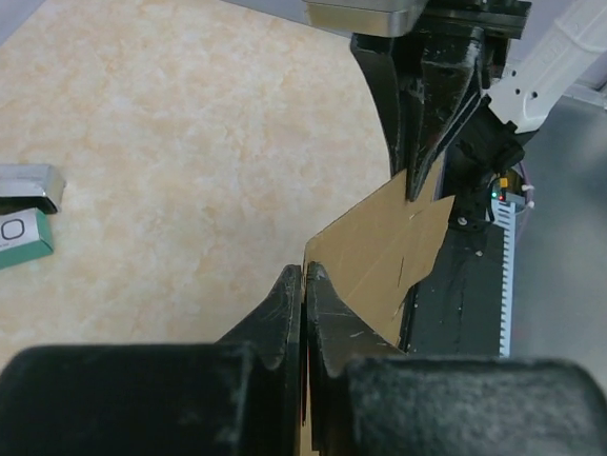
Input: Depth to the spot at (470, 242), please.
Output: 22.9 in
Input: Depth to the spot at (100, 280), please.
Output: 19.7 in
Input: Depth to the spot at (490, 411), please.
Output: 1.2 in
Input: Depth to the spot at (548, 171), please.
Output: 26.1 in
Input: Depth to the spot at (102, 187), please.
Output: 21.9 in
